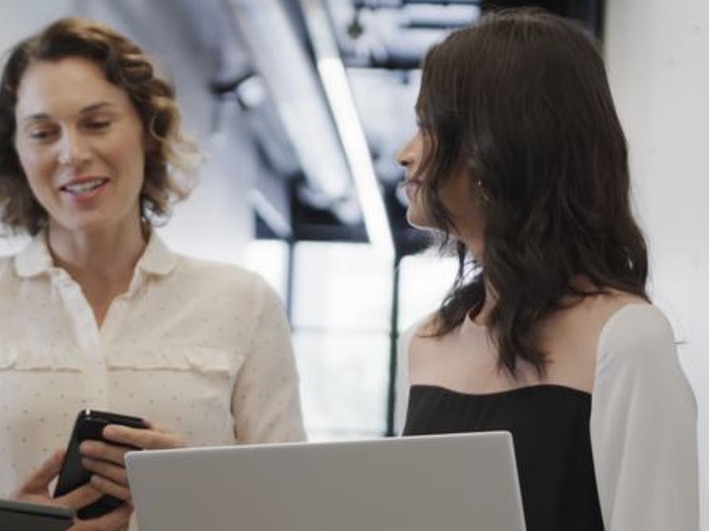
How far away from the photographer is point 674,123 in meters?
3.40

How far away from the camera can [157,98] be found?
282 cm

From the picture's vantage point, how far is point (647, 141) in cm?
391

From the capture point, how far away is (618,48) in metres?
4.58

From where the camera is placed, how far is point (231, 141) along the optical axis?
12130 millimetres

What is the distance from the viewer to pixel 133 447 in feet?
7.53

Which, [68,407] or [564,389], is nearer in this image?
[564,389]

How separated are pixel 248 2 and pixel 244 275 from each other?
4.66 meters

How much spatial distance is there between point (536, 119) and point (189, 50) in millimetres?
8325

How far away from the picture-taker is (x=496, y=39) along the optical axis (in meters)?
2.05

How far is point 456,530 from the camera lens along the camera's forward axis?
1.71 m

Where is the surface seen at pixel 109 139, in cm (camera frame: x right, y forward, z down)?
(-41, 271, -21)

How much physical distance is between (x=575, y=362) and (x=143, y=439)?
2.16 ft

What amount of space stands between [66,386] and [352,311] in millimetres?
16299

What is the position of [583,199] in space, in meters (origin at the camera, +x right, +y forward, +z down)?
(0.28, 2.00, -0.08)

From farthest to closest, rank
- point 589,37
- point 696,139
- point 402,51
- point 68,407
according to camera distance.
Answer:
point 402,51 → point 696,139 → point 68,407 → point 589,37

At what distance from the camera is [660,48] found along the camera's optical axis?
3.63m

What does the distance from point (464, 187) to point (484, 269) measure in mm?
107

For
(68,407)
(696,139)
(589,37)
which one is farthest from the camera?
(696,139)

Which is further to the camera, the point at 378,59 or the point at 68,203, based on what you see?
the point at 378,59

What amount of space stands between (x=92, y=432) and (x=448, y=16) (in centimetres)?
684

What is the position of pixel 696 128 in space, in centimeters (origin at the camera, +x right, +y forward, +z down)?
(65, 308, -26)

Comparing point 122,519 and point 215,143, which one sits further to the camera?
point 215,143
